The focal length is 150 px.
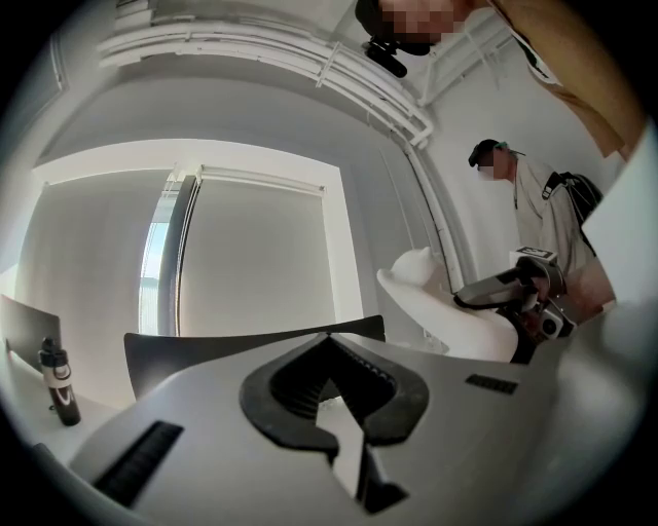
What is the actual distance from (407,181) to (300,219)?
3.755ft

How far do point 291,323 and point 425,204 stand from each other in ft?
5.018

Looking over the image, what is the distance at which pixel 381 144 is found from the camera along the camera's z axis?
4.248 feet

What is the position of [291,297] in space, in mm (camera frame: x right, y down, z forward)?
(-168, 165, 674)

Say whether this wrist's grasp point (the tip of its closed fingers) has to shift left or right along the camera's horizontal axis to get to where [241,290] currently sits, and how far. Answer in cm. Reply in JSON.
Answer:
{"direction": "left", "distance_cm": 36.9}

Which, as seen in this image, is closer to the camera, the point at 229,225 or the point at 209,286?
the point at 209,286

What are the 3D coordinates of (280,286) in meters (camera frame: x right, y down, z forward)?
(-0.216, 0.112, 0.665)

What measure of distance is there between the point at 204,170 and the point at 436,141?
2.650 m

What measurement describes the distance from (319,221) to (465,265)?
1.458 metres

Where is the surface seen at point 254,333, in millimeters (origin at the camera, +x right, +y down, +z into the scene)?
(-300, 293, 557)

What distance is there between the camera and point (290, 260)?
2.364 ft

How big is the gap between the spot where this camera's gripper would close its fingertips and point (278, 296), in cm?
59.3

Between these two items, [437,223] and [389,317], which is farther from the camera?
[437,223]

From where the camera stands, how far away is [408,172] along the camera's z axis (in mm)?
1391

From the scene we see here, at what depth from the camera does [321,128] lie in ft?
2.898

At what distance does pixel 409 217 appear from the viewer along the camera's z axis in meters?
1.071

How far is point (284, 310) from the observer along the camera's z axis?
64.2cm

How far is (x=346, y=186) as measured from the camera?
770 mm

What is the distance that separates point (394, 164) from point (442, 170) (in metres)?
0.961

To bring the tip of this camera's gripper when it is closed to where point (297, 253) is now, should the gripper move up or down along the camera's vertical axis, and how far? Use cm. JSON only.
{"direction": "up", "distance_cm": 9.1}

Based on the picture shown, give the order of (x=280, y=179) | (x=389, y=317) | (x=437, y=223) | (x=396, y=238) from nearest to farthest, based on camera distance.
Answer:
(x=389, y=317) < (x=280, y=179) < (x=396, y=238) < (x=437, y=223)

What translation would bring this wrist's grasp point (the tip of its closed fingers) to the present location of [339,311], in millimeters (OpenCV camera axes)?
(44, 196, 625)

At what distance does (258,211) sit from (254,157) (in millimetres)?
272

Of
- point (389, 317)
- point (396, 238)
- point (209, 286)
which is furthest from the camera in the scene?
point (396, 238)

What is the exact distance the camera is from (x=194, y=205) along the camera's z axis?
0.564m

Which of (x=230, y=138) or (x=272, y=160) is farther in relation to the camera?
(x=272, y=160)

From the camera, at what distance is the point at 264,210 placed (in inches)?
28.56
